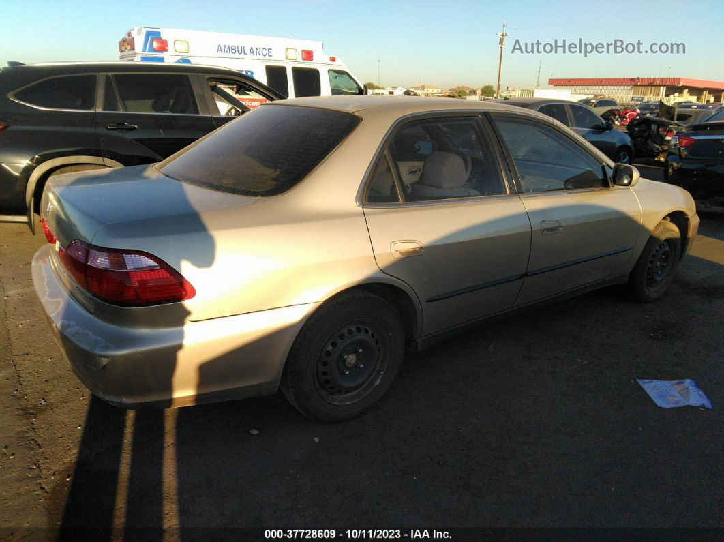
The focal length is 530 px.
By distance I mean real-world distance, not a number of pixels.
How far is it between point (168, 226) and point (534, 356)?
8.27 feet

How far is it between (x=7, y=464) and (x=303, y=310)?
152 centimetres

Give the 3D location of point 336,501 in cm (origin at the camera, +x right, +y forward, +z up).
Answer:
(-11, 228, -98)

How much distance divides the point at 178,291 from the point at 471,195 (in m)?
1.78

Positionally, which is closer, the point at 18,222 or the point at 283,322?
the point at 283,322

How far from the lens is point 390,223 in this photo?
105 inches

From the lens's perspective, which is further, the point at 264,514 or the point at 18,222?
the point at 18,222

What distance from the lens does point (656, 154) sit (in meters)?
13.0

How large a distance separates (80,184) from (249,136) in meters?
0.93

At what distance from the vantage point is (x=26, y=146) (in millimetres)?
4902

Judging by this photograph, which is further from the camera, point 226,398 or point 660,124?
point 660,124

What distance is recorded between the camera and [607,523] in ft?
7.22

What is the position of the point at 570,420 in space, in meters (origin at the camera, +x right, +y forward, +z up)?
(1.13, 2.89, -0.81)

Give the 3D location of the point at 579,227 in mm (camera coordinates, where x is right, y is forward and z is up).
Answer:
(1435, 3520, 287)

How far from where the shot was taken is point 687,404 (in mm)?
3062

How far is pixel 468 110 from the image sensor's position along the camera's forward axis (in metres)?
3.22

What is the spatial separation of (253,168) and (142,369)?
1.17 meters

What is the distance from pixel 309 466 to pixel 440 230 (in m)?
1.35

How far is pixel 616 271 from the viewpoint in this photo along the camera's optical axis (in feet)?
13.2

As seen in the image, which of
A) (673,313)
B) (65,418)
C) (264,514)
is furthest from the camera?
(673,313)

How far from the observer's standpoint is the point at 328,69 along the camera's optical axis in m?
10.6

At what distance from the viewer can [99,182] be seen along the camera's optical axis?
277cm

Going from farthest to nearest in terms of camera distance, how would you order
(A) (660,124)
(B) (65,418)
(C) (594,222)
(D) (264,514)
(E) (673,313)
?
(A) (660,124)
(E) (673,313)
(C) (594,222)
(B) (65,418)
(D) (264,514)
